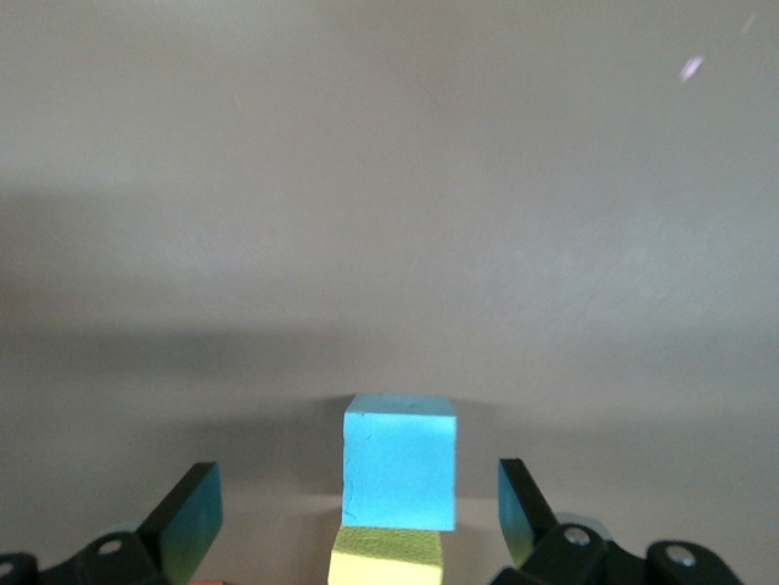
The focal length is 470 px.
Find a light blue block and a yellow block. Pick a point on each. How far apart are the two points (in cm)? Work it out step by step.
Light blue block: at (398, 438), depth ≈ 24.0 cm
Yellow block: at (369, 555), depth ≈ 25.2 cm
Difference across the image ≈ 6.9 cm
Depth difference = 25.2 - 24.0 = 1.2 cm
Straight-line distance = sqrt(difference across the image^2 + depth difference^2) = sqrt(6.9^2 + 1.2^2) = 7.0 cm
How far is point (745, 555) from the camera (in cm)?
29.1
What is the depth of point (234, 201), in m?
0.314
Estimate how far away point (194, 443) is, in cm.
31.2
